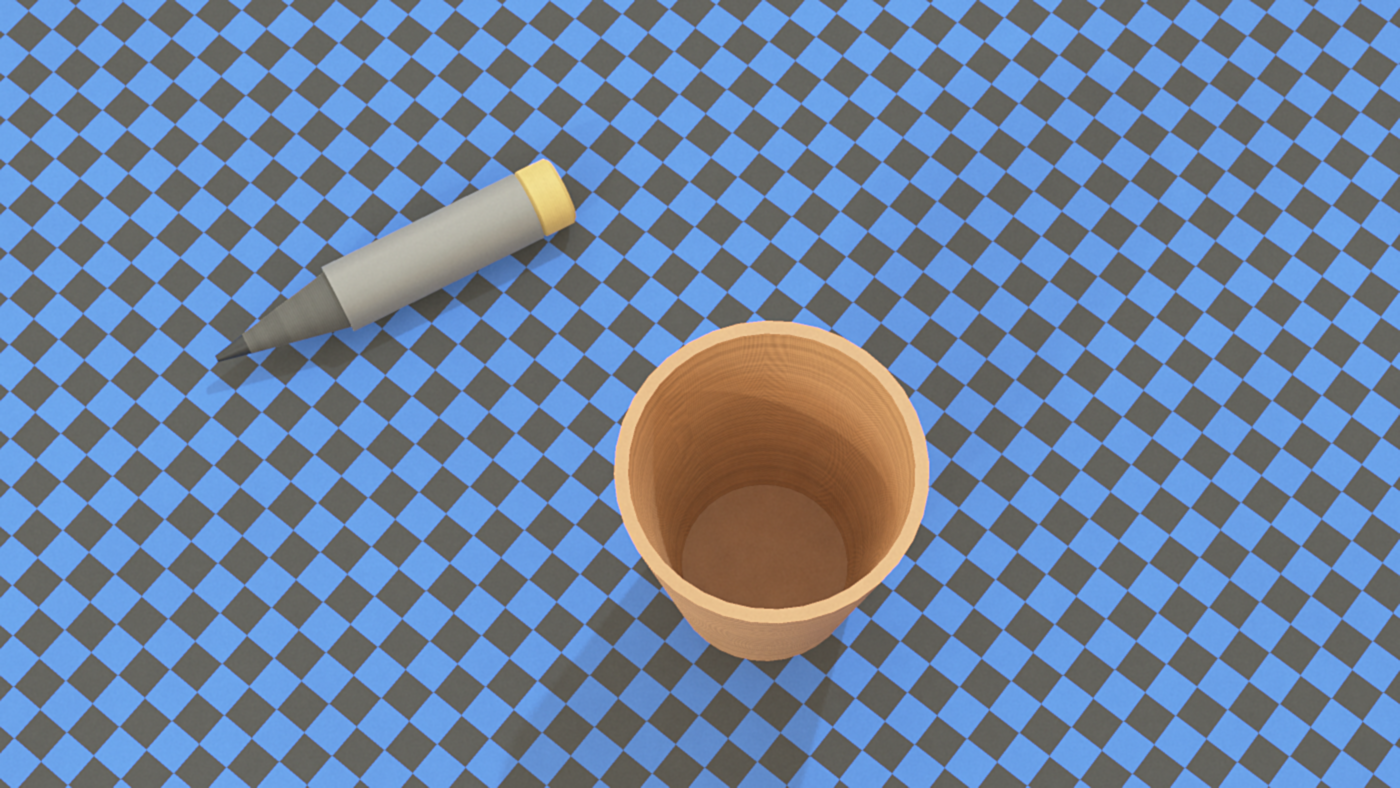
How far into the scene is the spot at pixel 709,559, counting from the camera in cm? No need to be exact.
~57 cm
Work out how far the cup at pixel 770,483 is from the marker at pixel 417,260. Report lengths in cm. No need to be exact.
~11 cm
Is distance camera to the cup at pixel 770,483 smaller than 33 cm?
No
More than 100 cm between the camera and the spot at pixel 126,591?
No
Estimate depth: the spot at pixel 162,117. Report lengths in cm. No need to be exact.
~62 cm
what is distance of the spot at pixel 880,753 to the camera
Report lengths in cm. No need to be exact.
~56 cm
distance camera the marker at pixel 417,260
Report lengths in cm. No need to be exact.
~58 cm
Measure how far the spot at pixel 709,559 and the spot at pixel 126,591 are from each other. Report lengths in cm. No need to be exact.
~15 cm
